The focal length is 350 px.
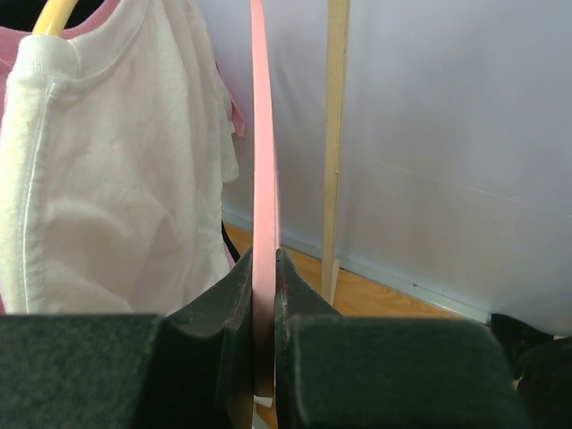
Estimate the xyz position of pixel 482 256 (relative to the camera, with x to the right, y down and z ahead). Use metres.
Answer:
(0.299, 0.066, 0.519)

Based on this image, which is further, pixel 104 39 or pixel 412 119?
pixel 412 119

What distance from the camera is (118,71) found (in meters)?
0.223

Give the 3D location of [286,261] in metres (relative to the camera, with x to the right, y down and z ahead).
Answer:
(0.001, 0.018, 0.126)

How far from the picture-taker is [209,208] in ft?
1.430

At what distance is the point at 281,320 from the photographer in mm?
76

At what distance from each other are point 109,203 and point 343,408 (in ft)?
0.688

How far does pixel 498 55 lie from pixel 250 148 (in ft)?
1.282

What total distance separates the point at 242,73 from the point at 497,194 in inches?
15.32

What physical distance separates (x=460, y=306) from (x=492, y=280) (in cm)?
8.0

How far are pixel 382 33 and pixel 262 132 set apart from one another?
322 millimetres

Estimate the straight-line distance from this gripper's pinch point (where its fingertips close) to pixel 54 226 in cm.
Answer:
10.4

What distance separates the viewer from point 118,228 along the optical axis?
21.6 cm

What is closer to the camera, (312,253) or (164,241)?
(164,241)

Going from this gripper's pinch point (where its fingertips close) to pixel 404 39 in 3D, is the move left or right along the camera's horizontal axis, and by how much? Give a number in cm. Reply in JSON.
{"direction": "right", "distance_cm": 13.7}

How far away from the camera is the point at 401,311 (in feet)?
1.944

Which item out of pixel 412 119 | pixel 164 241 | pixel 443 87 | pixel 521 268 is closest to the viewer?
pixel 164 241

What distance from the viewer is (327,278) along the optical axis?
44.2 centimetres

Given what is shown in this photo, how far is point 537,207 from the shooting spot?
427 mm

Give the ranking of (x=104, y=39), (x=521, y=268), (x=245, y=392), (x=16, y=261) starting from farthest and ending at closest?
(x=521, y=268) > (x=104, y=39) > (x=16, y=261) > (x=245, y=392)

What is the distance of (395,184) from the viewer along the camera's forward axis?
509 millimetres

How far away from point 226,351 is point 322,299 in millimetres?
41

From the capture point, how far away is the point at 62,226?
0.553 ft

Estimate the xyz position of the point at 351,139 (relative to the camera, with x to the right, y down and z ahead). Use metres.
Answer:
(0.097, -0.103, 0.494)

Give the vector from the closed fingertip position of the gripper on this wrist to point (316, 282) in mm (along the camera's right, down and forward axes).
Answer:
(68, 111, 493)

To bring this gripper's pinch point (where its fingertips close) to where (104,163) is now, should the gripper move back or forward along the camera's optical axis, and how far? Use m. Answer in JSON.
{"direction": "forward", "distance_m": 0.053}

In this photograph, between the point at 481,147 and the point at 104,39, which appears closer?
the point at 104,39
